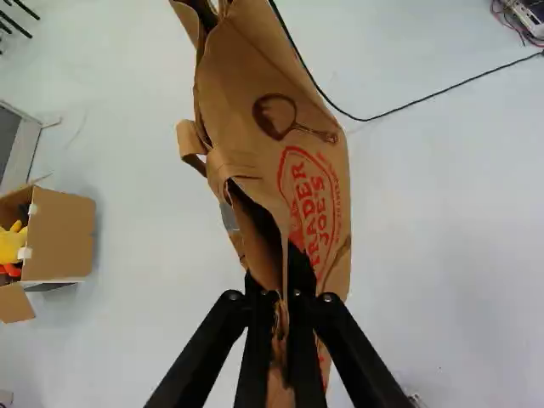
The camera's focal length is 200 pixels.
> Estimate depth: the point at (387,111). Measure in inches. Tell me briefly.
Roughly 42.4 inches.
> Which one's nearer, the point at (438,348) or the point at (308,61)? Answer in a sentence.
The closer one is the point at (438,348).
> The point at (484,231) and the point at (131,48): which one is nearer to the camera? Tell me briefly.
The point at (484,231).
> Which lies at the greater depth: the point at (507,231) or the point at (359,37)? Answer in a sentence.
I think the point at (359,37).
